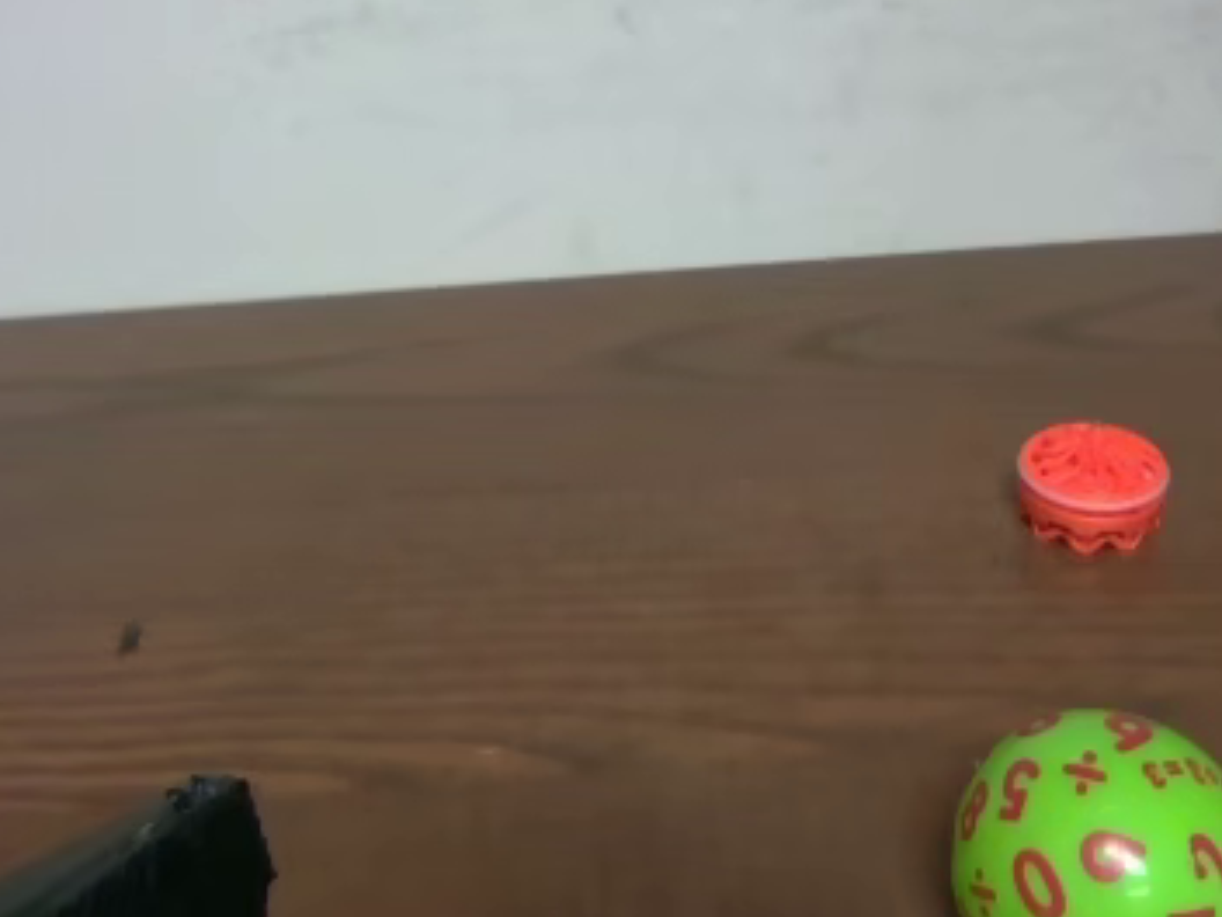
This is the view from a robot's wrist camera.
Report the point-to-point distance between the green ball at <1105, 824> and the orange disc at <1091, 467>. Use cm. 19.1 cm.
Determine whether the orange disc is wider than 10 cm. No.
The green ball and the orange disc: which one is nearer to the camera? The green ball.
